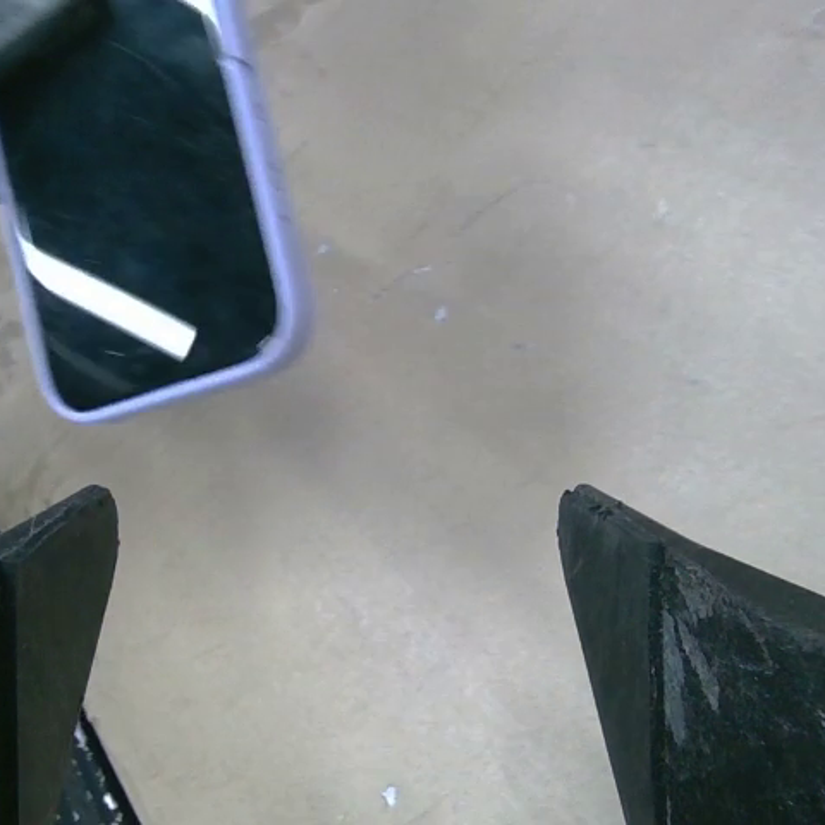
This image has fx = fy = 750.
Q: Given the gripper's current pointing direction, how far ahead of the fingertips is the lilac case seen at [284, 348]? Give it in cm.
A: ~3.3 cm
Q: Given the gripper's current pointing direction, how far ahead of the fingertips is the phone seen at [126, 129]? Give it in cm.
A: ~8.1 cm
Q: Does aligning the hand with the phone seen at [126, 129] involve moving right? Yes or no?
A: no
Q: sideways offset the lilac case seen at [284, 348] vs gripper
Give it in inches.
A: 0.5 in left
